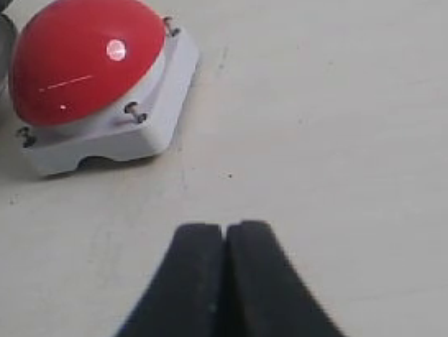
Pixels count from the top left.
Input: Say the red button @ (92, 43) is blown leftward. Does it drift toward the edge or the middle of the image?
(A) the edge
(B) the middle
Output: A
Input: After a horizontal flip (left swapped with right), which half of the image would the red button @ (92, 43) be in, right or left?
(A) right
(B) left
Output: A
